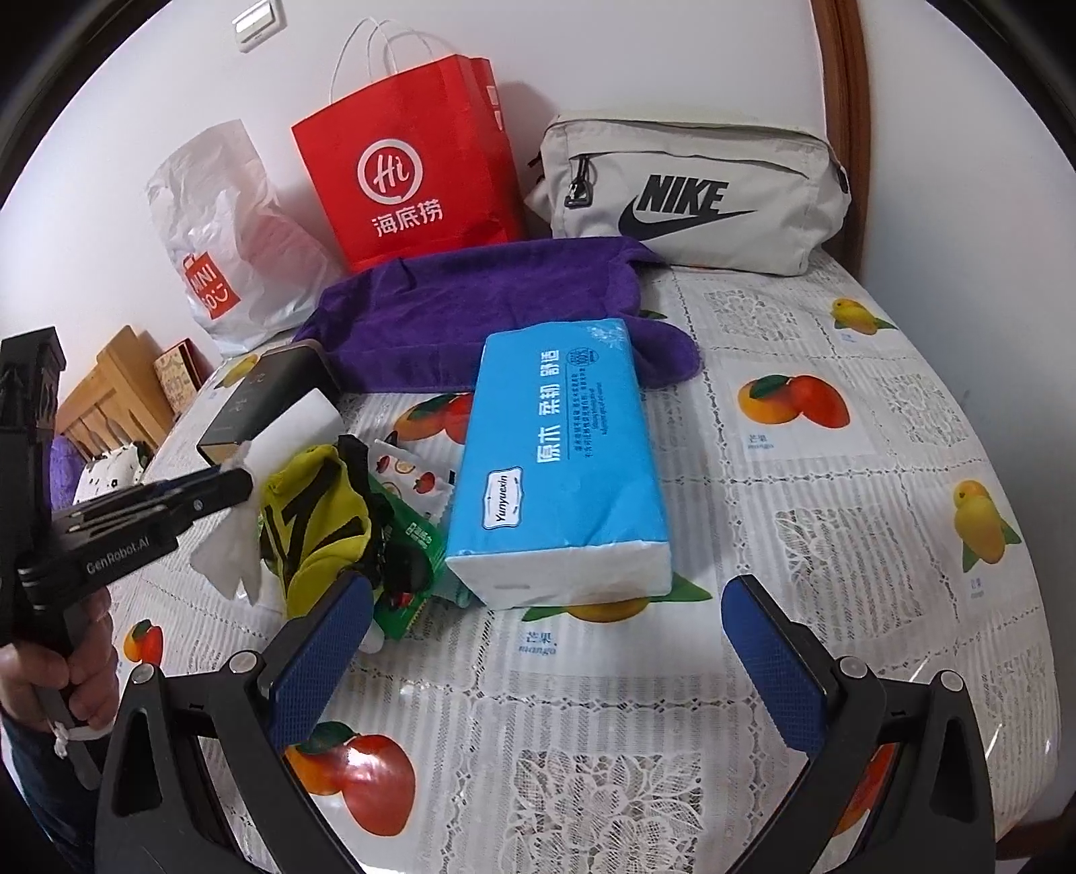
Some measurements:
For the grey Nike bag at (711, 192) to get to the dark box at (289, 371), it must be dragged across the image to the left.
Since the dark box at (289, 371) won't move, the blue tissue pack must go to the left in the image to meet it.
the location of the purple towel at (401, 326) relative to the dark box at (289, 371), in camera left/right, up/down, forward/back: 55 millimeters to the right, 67 millimeters up and 115 millimeters forward
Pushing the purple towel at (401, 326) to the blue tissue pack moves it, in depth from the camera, closer
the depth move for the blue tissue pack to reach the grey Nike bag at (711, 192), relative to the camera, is farther
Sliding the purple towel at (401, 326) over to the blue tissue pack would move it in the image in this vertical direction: down.
